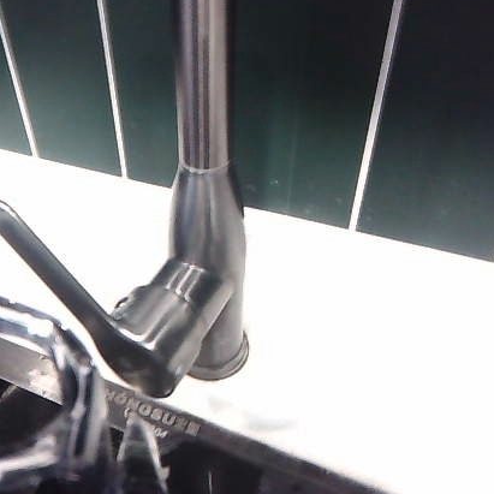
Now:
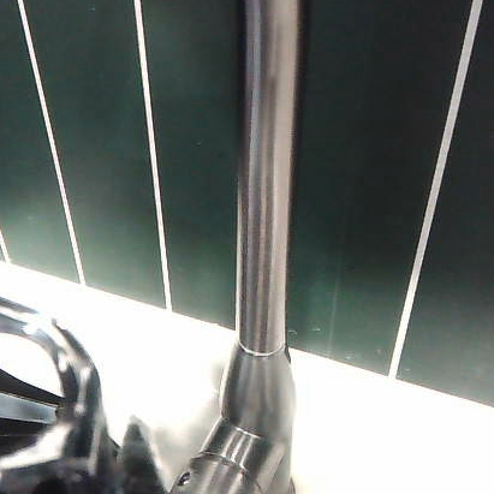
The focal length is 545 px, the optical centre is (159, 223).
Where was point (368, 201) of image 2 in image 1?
[328, 16]
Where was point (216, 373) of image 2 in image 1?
hidden
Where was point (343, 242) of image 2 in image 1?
[301, 71]
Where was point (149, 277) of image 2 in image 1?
[102, 139]
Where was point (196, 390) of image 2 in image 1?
[154, 261]
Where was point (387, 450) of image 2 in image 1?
[346, 309]
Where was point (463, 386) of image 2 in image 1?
[424, 232]
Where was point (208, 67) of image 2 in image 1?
out of view
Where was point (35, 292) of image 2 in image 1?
out of view
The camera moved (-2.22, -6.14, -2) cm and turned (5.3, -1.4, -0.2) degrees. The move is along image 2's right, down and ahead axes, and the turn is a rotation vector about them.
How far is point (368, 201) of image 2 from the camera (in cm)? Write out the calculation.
In image 1: (328, 16)
Lens distortion: small
Without the rotation = (328, 16) rotated by (-5.3, 1.4, 0.2) degrees = (338, 71)
Shift in y = 71 - 201 = -130 px
Pixels from centre = 71 - 223 = -152 px
Depth = (focal length × move down - pixels from centre × move ahead) / shift = (545 × (-6.14) - (-152) × (-2)) / (-130) = (-3346.3 - 304) / (-130) = -3650.3 / (-130) = 28.1 cm
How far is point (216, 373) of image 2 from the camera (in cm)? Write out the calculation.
In image 1: hidden, so can't triangulate
Depth by eye ≈ 39.9 cm
